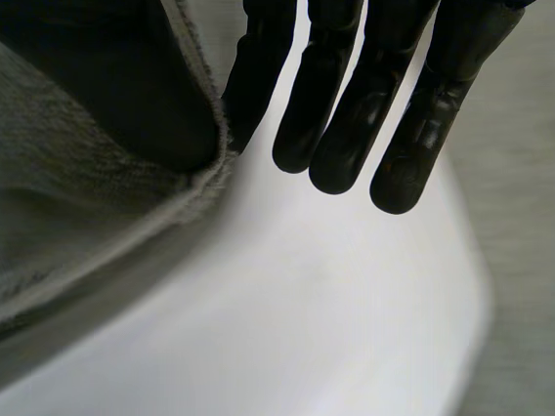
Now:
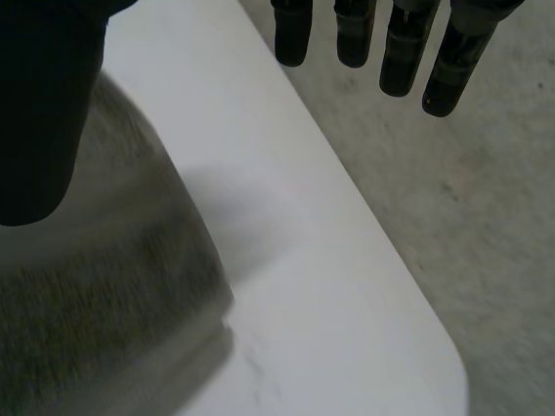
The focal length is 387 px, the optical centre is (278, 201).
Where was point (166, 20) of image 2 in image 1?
out of view
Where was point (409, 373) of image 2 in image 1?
[437, 303]
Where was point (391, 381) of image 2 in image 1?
[419, 306]
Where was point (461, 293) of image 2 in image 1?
[509, 249]
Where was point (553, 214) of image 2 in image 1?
out of view
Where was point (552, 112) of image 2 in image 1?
out of view
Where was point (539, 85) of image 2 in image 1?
out of view
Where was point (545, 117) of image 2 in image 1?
out of view
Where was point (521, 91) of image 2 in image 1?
out of view
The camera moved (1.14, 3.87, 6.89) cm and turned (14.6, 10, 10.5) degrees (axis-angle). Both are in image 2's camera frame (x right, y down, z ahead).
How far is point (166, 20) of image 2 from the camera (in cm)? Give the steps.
Match in image 1: out of view, so can't triangulate
Depth by eye ≈ 37.2 cm
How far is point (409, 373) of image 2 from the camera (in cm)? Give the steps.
Match in image 1: (437, 303)
Lens distortion: small
With the camera's turn undone = (437, 303) rotated by (-14.6, -10, -10.5) degrees = (399, 381)
Disparity in x = 399 - 409 = -10 px
Pixels from centre = 399 - 278 = 121 px
Depth = (focal length · move right - pixels from centre · move ahead) / disparity = (387 · 1.14 - 121 · 6.89) / (-10) = (441.18 - 833.69) / (-10) = -392.51 / (-10) = 39.3 cm
